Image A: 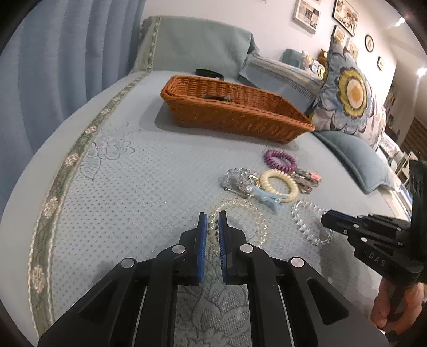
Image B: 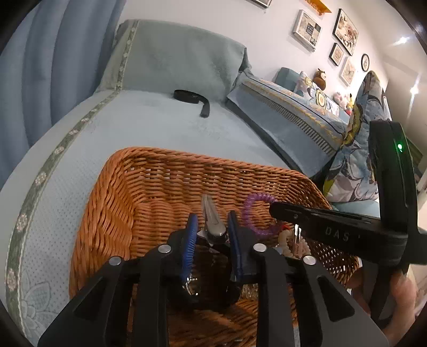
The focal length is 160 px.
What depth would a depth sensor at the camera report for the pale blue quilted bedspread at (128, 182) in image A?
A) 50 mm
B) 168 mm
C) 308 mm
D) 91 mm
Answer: B
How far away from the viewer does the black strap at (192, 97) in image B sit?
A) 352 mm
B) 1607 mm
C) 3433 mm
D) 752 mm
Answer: D
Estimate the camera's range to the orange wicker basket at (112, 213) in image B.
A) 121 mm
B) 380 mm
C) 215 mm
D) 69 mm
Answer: A
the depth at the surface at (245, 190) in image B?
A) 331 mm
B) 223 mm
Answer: B
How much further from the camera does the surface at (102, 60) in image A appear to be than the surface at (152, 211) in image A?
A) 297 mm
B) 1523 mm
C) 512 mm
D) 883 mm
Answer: A
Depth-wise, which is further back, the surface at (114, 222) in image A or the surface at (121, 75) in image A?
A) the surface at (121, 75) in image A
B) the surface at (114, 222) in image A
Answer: A
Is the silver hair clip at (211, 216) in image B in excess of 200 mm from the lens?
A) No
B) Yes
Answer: A
